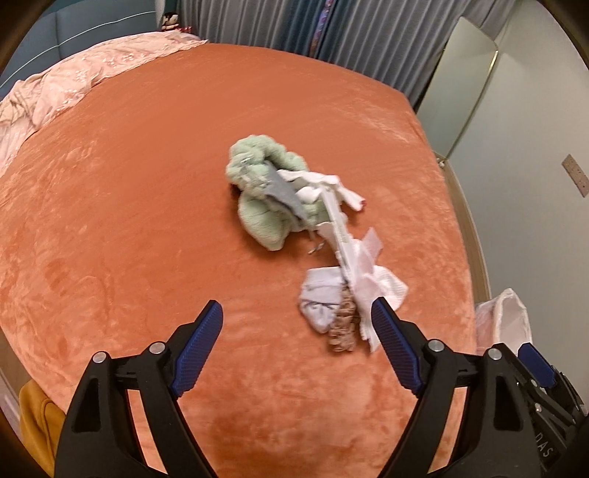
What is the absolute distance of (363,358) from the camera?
24.3 cm

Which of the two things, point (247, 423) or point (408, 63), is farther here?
point (408, 63)

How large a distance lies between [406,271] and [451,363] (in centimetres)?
29.7

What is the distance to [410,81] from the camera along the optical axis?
1341 mm

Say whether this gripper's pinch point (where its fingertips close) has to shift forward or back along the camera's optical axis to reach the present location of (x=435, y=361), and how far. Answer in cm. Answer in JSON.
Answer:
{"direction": "back", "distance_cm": 6.7}

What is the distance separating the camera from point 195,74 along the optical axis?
637 millimetres

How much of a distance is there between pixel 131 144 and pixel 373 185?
0.527 metres

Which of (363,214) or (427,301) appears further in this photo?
(363,214)

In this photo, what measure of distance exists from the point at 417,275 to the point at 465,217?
4.769ft

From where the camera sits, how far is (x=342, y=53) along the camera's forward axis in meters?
1.335

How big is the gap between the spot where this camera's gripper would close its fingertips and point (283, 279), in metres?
0.155

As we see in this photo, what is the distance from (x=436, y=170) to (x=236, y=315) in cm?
67.0

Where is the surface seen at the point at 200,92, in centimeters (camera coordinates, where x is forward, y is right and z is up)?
(54.1, -28.9, 44.5)

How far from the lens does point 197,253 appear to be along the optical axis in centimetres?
27.4

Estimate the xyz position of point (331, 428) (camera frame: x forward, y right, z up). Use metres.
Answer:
(0.186, 0.040, -0.214)

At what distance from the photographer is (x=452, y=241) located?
0.407 meters

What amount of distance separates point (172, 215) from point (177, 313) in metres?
0.146

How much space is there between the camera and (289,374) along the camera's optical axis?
0.218 metres

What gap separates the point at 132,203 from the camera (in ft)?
0.949

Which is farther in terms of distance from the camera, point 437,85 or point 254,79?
point 437,85

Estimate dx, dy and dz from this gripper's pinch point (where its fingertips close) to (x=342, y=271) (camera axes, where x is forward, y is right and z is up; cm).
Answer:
(11.9, 5.3, -0.3)

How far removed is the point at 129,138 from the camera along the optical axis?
1.226ft

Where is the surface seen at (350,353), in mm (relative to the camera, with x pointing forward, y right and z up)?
(245, 67, -139)

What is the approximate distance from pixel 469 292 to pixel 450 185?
166.6cm

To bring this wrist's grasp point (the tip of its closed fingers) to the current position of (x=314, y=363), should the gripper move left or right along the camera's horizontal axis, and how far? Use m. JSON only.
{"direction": "right", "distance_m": 0.022}

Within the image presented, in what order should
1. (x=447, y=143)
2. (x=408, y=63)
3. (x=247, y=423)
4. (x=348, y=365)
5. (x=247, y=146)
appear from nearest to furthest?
(x=247, y=423) < (x=348, y=365) < (x=247, y=146) < (x=408, y=63) < (x=447, y=143)

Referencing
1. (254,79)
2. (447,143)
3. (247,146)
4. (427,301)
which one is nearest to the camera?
(247,146)
